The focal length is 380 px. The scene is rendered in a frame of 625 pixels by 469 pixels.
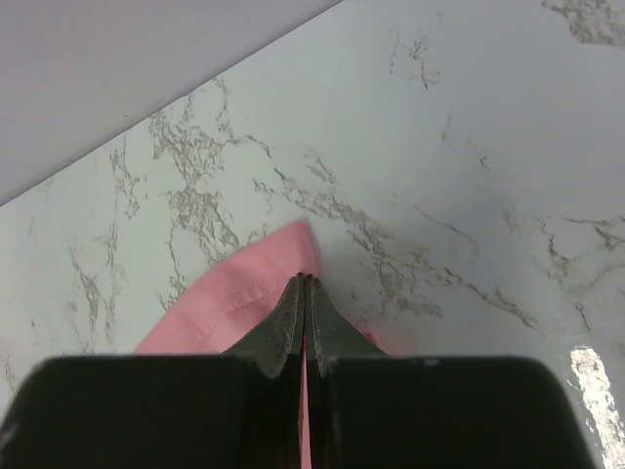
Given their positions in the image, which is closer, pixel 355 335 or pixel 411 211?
pixel 355 335

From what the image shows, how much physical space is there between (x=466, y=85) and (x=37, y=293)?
285mm

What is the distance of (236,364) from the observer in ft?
0.112

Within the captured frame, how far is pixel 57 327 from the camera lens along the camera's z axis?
24.4 cm

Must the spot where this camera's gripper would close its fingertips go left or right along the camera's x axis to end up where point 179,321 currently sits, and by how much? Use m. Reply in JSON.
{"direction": "left", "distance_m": 0.063}

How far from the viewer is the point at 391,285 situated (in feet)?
0.456

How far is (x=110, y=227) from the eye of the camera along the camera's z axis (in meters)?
0.218

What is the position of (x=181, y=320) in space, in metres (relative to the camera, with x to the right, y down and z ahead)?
(-0.064, 0.042, 0.187)

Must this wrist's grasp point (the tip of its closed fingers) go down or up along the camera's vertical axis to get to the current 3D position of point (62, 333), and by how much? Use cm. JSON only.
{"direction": "down", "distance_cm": 4.2}

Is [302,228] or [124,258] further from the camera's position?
[124,258]

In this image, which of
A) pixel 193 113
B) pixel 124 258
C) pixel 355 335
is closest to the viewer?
pixel 355 335

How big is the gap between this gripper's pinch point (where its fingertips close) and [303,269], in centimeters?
0.9

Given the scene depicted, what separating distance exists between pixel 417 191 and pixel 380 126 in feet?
0.093

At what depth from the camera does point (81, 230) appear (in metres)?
0.232

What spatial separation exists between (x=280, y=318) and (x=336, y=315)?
0.015 metres

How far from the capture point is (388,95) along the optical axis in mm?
140

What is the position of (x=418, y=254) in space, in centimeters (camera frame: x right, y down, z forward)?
(3.8, 0.7, 13.4)

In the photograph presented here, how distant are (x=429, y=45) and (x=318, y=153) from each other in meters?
0.055

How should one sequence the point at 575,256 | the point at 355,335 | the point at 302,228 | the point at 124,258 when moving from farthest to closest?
the point at 124,258 → the point at 302,228 → the point at 575,256 → the point at 355,335

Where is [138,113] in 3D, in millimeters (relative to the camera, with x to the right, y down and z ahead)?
(-92, -65, 202)

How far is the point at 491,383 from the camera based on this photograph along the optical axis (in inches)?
1.28

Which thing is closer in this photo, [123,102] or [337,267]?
[337,267]

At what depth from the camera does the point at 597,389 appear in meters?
0.109

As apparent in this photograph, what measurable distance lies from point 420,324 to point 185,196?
0.126m

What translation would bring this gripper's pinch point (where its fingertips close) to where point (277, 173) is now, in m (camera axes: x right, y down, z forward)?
(-0.012, -0.047, 0.014)

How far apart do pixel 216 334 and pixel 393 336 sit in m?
0.082

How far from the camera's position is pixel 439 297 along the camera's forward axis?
0.131 metres
